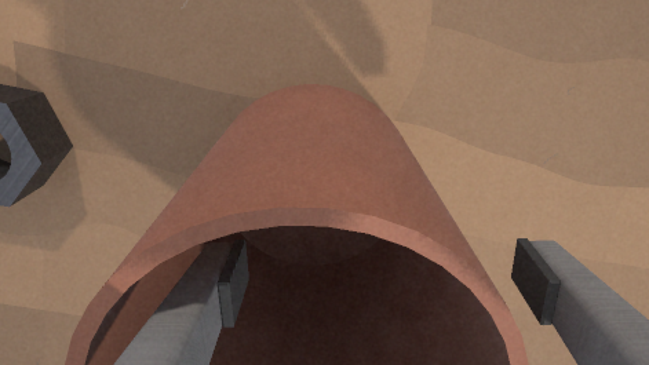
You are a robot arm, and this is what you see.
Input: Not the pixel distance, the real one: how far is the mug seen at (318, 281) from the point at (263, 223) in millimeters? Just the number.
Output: 118
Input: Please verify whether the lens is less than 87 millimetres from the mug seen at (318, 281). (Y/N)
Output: N
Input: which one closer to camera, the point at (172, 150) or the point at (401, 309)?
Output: point at (401, 309)
